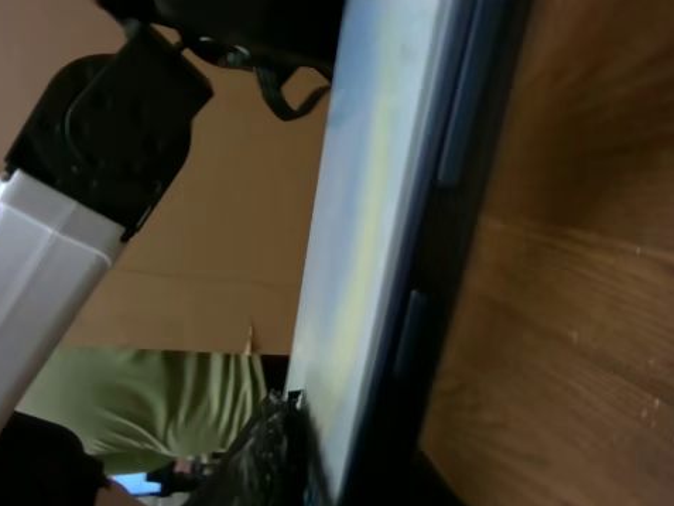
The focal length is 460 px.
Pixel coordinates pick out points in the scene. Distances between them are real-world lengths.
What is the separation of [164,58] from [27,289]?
11.6 cm

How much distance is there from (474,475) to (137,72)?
1.294 ft

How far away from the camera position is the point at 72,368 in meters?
0.831

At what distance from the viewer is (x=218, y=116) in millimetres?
787

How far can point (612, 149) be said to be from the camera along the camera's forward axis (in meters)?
0.301

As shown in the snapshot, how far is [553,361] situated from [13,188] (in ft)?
1.106

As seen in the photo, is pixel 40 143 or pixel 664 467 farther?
pixel 664 467

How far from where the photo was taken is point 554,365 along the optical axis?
1.074 feet

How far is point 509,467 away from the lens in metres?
0.357

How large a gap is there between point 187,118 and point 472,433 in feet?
1.165

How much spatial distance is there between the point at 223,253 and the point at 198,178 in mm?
139

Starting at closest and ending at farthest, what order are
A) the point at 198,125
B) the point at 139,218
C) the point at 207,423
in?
1. the point at 139,218
2. the point at 198,125
3. the point at 207,423

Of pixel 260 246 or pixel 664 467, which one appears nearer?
pixel 664 467

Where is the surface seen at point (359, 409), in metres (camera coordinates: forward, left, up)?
(0.064, -0.003, -0.022)

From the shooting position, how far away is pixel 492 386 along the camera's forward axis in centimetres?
38.6

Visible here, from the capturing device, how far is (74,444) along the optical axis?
307 millimetres

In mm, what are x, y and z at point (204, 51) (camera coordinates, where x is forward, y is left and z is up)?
(202, 59, 89)

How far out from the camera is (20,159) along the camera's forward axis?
0.178m

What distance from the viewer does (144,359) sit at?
2.837ft

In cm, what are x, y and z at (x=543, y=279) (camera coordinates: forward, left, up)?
(34.6, -15.6, -2.0)

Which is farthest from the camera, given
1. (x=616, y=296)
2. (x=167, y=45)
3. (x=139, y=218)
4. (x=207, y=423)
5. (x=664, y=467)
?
(x=207, y=423)

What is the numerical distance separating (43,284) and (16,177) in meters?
0.048

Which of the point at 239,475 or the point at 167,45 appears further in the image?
the point at 167,45
